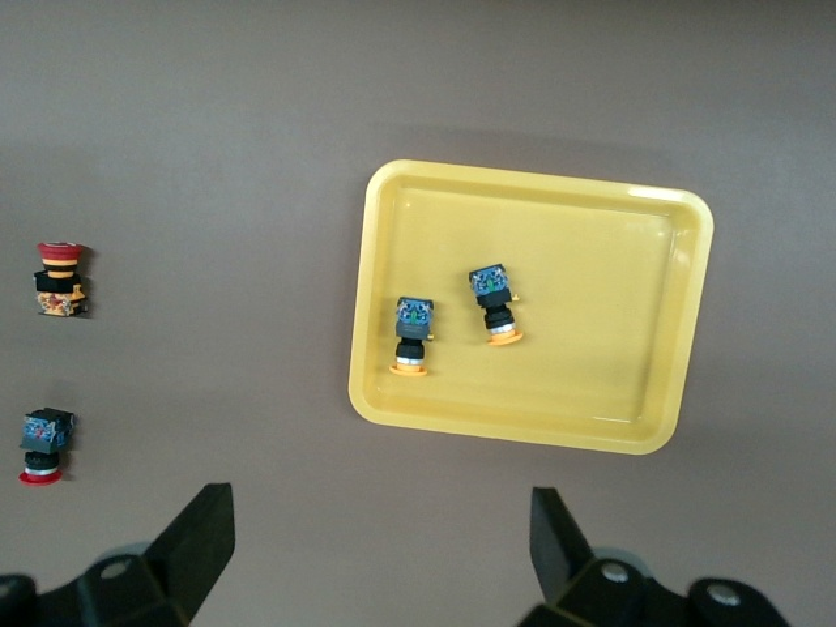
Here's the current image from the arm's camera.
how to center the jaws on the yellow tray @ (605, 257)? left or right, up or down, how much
7.9 inches right, 3.0 inches up.

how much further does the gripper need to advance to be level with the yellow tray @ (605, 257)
14.1 inches.

